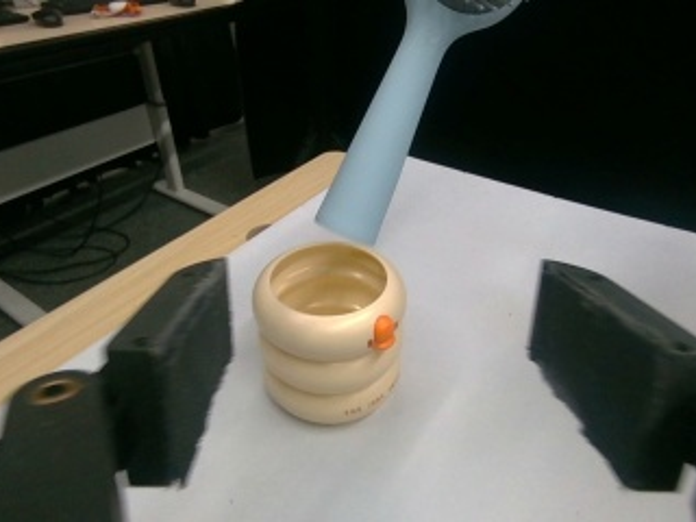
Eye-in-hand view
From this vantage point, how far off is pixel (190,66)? 2.097 m
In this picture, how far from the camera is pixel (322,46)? 1.287 m
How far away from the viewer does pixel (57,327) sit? 0.442 m
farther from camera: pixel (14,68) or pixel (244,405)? pixel (14,68)
